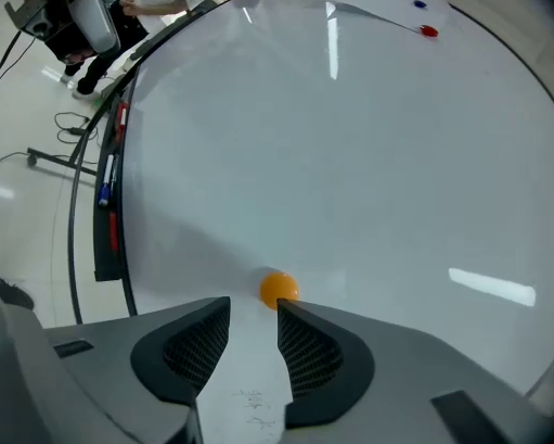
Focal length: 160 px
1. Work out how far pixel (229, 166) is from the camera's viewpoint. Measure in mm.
164
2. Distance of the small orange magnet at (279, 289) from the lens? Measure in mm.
132
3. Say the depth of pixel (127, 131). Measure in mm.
261
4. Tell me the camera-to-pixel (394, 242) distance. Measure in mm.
117
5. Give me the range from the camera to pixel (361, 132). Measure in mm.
131
